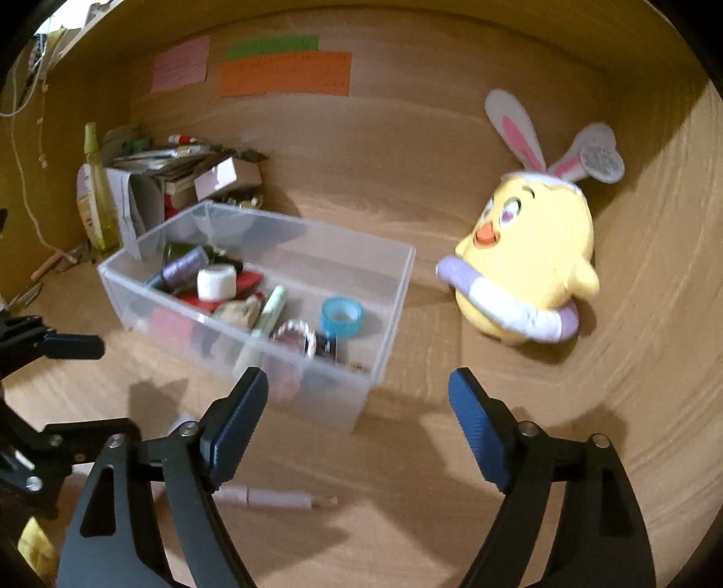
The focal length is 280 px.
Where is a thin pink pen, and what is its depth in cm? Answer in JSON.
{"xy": [271, 498], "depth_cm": 13.4}
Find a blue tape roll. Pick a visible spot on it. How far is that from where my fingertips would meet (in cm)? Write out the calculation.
Where the fingertips would meet: at (358, 377), depth ≈ 12.9 cm
Blue tape roll: at (342, 318), depth ≈ 26.2 cm
Forward = object depth - fingertip depth = 26.2 - 12.9 = 13.3 cm
Right of the fingertips ≈ -1.4 cm
Down from the fingertips ≈ -2.0 cm
Straight-line distance = sqrt(forward^2 + right^2 + down^2) = sqrt(13.3^2 + (-1.4)^2 + (-2.0)^2) = 13.5 cm
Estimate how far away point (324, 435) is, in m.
0.180
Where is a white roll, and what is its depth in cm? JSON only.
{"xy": [217, 282], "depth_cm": 22.9}
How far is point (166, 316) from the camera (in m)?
0.170
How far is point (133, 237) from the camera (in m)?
0.287
